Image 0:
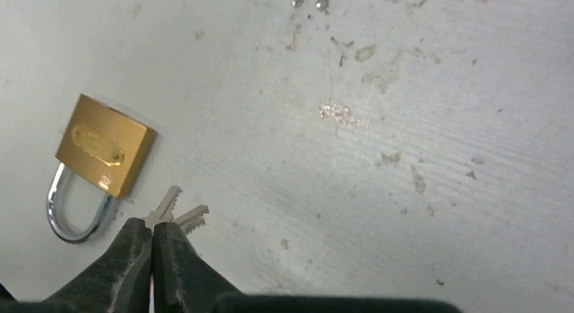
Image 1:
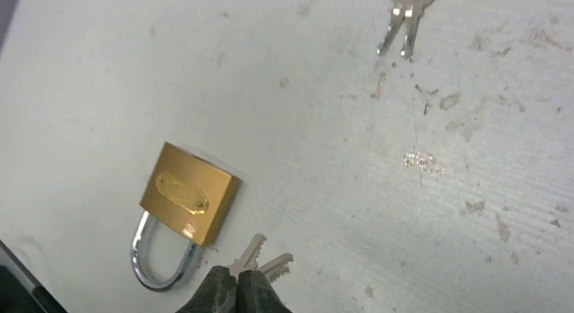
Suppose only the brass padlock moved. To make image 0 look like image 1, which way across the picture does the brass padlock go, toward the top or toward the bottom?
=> Toward the bottom.
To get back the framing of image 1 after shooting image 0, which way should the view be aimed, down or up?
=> Up.
